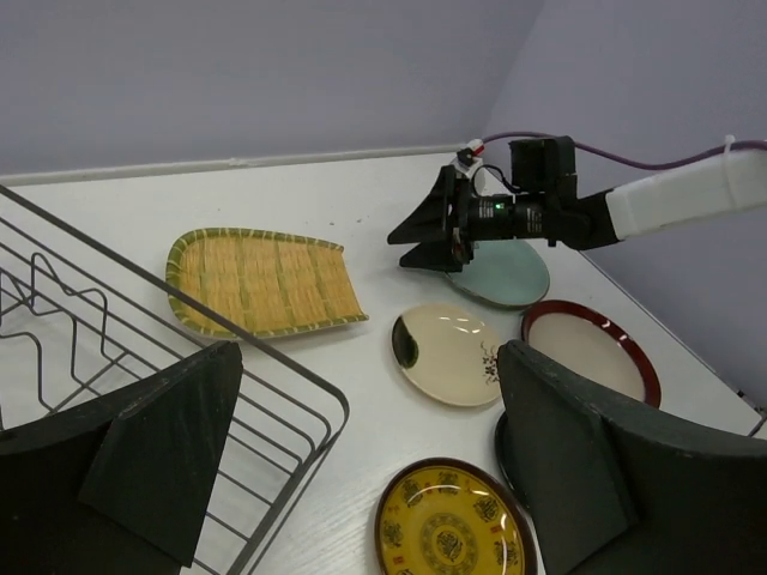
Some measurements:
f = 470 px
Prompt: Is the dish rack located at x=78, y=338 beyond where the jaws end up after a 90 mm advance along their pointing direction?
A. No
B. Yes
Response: B

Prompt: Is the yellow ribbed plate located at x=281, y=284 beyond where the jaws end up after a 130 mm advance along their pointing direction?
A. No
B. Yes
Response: B

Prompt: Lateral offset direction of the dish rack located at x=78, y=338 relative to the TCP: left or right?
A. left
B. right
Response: A

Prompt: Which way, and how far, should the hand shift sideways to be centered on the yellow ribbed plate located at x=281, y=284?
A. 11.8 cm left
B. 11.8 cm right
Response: A

